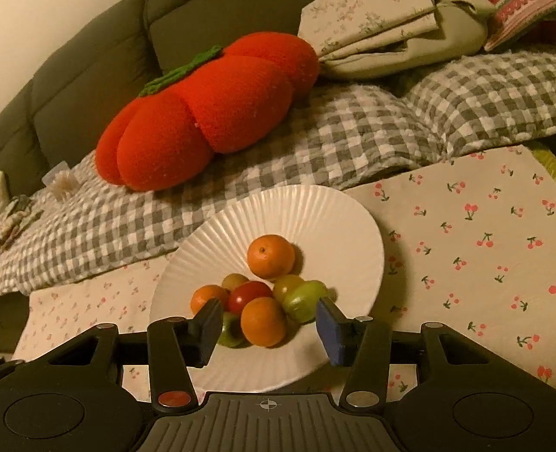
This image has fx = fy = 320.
Query: Given 25 inches, is the big orange pumpkin cushion at (x=209, y=108) nearer the camera than that?
Result: Yes.
Query: How far does the camera sit from point (x=139, y=158), in inches?
Result: 13.6 inches.
Query: How far into the scene is the white ribbed plate at (x=312, y=211), counting from the camera, in inches?
Result: 11.7 inches.
Query: How far is point (x=67, y=145) away from the white ribbed plate at (x=312, y=211), in inches?
Result: 39.0 inches.
Query: What depth would a depth sensor at the camera report for point (x=67, y=145), in inches?
Result: 35.3 inches.
Query: What's the camera's distance to point (x=32, y=187), in inches?
Result: 37.9 inches.
Query: What's the depth of point (x=450, y=209) in this frame, in inches?
Result: 10.3 inches.
Query: Depth order question: does point (x=202, y=383) come after point (x=374, y=83) going away from the camera?
Result: No.
